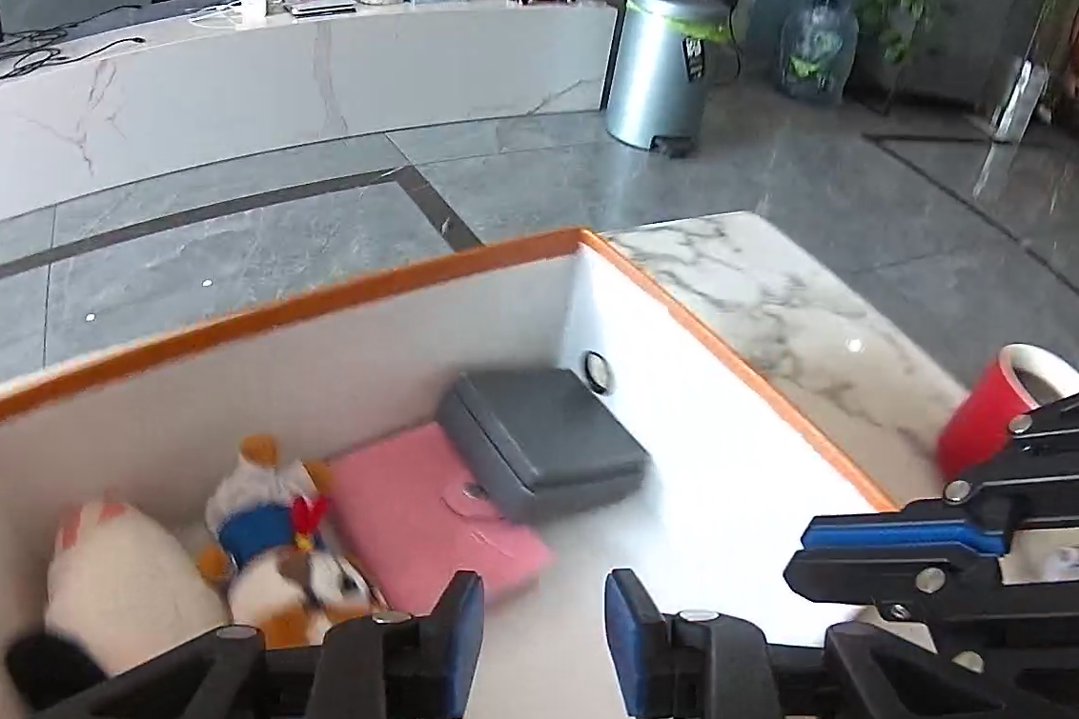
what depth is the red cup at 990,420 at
I'd estimate 36.3 centimetres.
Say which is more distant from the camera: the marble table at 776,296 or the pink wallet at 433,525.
The marble table, by depth.
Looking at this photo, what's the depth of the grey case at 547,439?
I'd estimate 32.4 centimetres.
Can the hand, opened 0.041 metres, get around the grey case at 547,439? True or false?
false
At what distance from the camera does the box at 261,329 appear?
Somewhere near 26.2 centimetres.
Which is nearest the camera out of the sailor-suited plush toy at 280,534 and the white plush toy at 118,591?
the white plush toy
